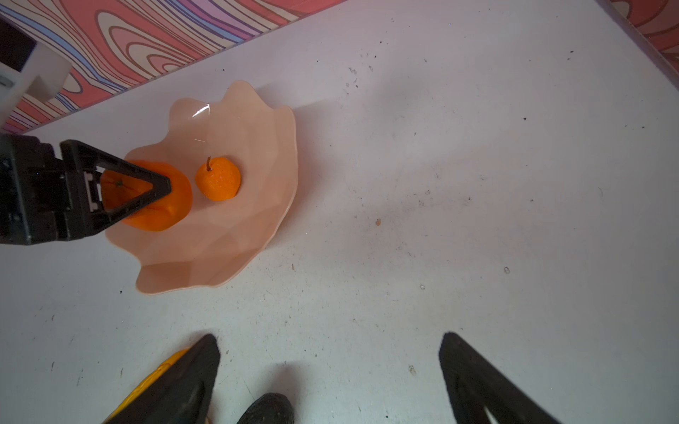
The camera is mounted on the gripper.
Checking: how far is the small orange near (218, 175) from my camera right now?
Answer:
302mm
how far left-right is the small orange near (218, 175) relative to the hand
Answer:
Left 135mm
